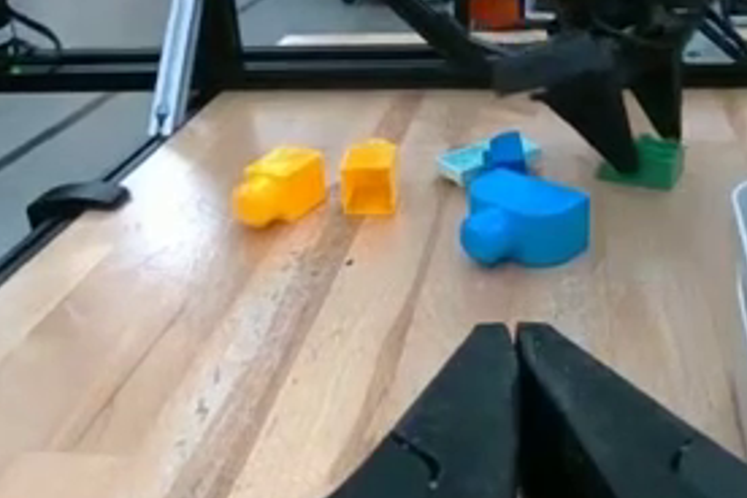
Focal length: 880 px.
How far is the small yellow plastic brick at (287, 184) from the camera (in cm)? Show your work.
Physical span ≈ 5.4 cm
Edge pixels: (237, 189), (323, 182)
Span in pixels = √((323 − 237)² + (189 − 182)²) = 86 px
Distance = focal length × physical span / span in pixels = 880 × 5.4 / 86 = 55.3 cm
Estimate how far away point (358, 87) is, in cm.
76.7
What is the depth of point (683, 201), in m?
0.529
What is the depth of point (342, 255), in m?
0.492
